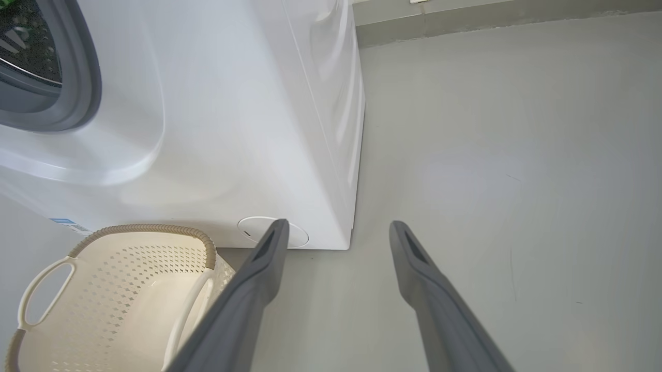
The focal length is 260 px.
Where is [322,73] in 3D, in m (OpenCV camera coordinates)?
(-0.009, -0.119, 0.270)

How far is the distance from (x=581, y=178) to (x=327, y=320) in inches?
18.20

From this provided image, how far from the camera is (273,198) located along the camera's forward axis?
0.303m

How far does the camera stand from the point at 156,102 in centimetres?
21.7

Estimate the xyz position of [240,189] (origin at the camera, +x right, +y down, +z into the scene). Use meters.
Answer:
(-0.106, 0.006, 0.297)

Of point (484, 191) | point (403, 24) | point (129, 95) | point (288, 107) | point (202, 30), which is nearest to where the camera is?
point (202, 30)

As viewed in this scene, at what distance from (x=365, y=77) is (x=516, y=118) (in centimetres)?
39.7

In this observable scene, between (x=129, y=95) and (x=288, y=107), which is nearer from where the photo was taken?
(x=288, y=107)

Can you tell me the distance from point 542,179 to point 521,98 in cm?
21.9

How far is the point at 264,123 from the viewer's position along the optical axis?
0.207 meters

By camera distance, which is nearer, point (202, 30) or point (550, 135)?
point (202, 30)

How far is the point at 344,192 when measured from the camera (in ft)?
1.198

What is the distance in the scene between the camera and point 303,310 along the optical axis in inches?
15.01

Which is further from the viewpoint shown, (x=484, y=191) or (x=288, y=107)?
(x=484, y=191)

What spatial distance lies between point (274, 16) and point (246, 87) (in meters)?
0.050

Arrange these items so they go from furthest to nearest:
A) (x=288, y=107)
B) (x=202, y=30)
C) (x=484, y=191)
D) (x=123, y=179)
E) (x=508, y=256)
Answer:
(x=484, y=191) > (x=508, y=256) > (x=123, y=179) > (x=288, y=107) > (x=202, y=30)

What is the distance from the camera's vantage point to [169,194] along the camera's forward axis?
327 millimetres

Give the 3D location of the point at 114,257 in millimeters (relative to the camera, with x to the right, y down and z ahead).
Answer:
(-384, 129, 433)

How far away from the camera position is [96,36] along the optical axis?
0.184 meters

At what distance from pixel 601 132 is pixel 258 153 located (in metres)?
0.598

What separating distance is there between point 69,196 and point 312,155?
0.416m

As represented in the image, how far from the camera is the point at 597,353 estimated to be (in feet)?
0.878

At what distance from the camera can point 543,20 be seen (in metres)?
0.684
